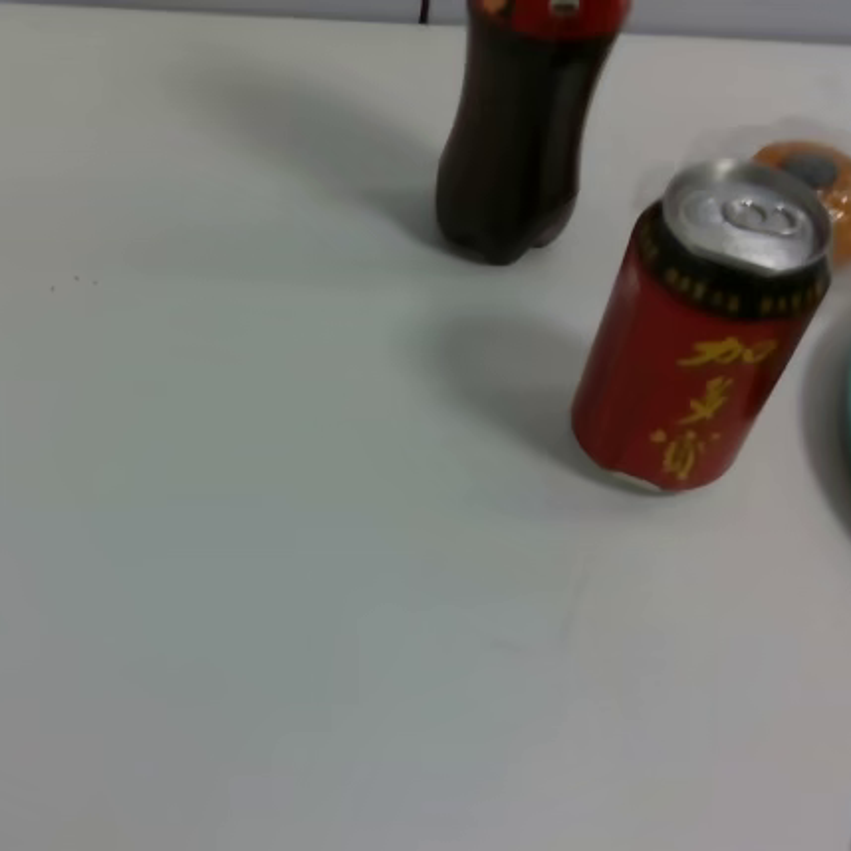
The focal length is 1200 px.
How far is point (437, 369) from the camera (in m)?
0.492
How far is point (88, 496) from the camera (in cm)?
44.0
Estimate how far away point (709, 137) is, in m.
0.599
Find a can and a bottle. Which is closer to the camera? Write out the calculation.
Can: pixel (723, 282), depth ~ 37.8 cm
Bottle: pixel (506, 187), depth ~ 49.0 cm
Compare the depths: 37.8 < 49.0
Closer: can
